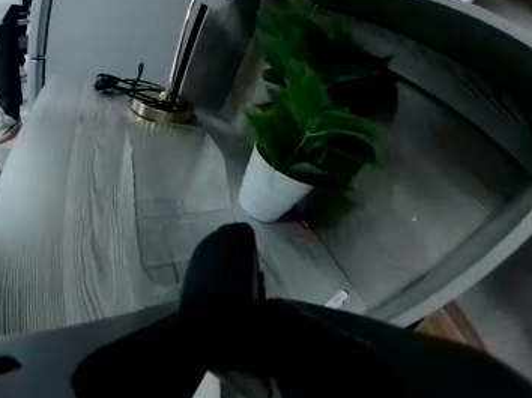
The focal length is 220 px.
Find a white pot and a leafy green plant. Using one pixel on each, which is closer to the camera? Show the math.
White pot: at (266, 195), depth ≈ 31.9 cm
Leafy green plant: at (293, 32), depth ≈ 26.8 cm
Comparison: 26.8 < 31.9
Answer: leafy green plant
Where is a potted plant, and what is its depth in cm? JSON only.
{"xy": [310, 141], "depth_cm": 26.9}
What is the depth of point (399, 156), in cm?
27.6
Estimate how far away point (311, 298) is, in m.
0.281
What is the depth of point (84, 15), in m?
0.535
